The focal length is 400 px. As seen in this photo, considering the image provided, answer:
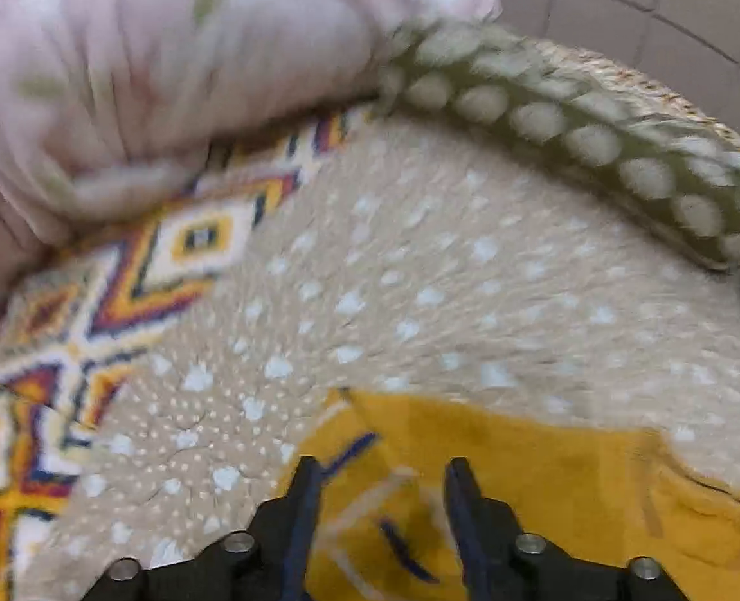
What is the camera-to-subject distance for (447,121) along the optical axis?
14.21 inches

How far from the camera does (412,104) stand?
1.208ft

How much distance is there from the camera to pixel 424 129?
0.38 metres

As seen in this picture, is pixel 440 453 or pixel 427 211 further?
pixel 427 211

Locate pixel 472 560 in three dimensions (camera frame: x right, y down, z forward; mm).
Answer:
(23, 58, 73)

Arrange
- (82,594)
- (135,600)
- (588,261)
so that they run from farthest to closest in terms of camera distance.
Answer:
(588,261), (82,594), (135,600)

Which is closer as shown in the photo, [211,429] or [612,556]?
[612,556]

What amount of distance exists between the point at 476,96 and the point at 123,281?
0.33 meters

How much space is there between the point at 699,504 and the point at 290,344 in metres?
0.25

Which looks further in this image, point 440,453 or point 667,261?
point 667,261

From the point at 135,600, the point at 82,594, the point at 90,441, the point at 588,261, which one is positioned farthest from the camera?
the point at 588,261

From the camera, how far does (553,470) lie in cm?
15.2

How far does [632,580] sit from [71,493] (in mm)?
244

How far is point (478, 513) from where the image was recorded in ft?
0.28

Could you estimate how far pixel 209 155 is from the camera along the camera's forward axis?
370 millimetres

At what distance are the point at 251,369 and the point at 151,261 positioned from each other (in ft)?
0.44

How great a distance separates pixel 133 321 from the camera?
226 mm

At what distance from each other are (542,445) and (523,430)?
12 millimetres

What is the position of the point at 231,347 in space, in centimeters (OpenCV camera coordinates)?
(-7.8, 2.5, 21.2)

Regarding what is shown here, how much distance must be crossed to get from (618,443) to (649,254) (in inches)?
7.85

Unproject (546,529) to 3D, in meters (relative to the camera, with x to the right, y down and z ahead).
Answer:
(0.074, 0.093, 0.132)

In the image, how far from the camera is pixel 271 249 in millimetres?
264

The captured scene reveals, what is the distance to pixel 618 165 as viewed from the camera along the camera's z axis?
272mm
